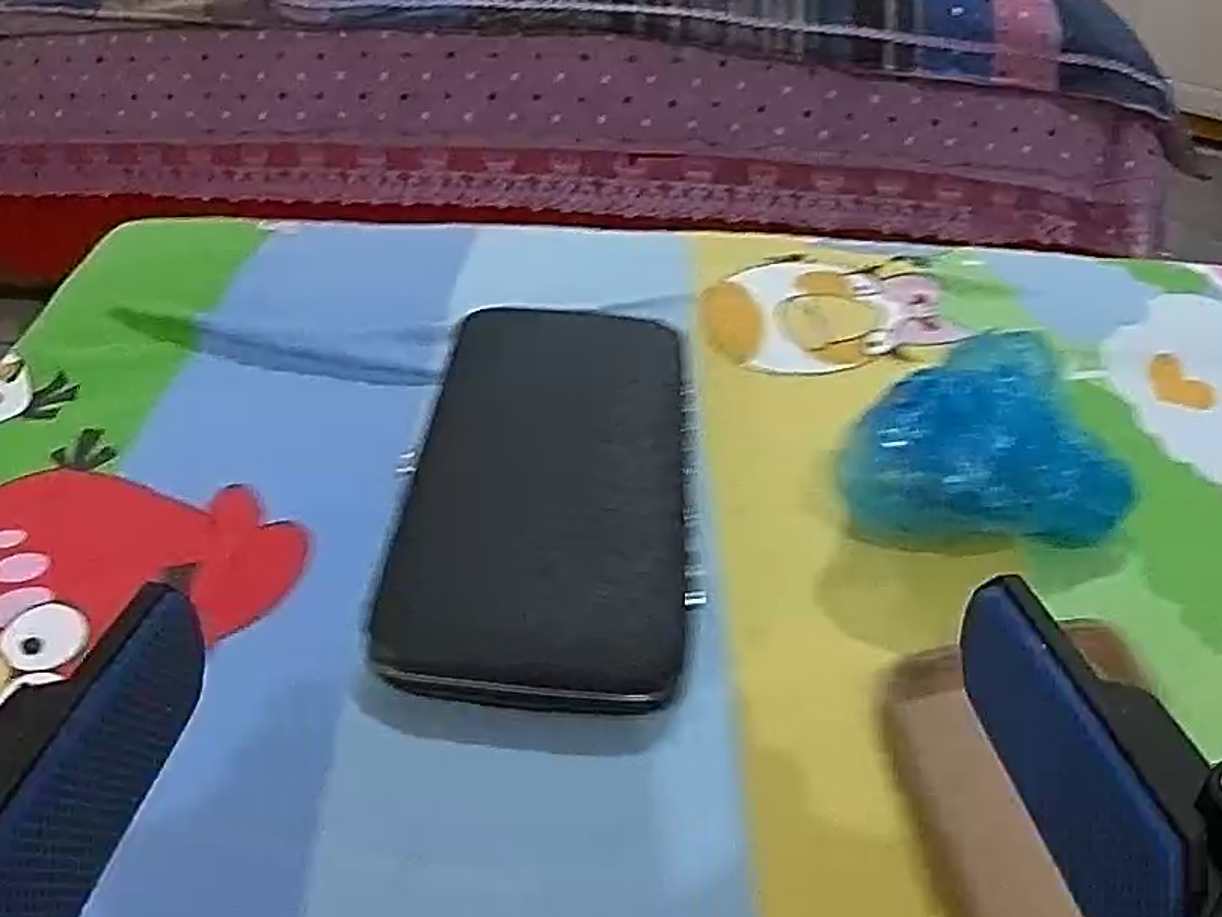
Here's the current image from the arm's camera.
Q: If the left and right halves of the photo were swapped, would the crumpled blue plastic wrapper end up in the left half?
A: Yes
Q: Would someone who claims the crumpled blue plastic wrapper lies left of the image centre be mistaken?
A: Yes
